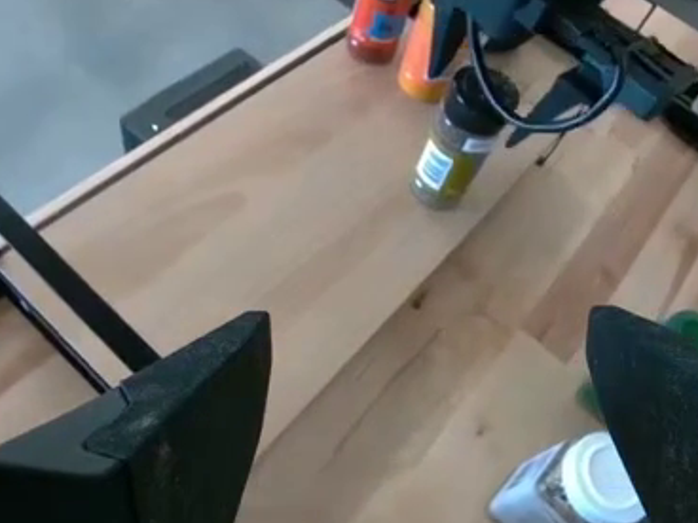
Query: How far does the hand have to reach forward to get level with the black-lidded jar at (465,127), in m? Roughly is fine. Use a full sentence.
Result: Looking down the gripper's axis, the fingertips are behind the black-lidded jar at (465,127) by 0.29 metres.
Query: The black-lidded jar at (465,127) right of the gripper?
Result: Yep.
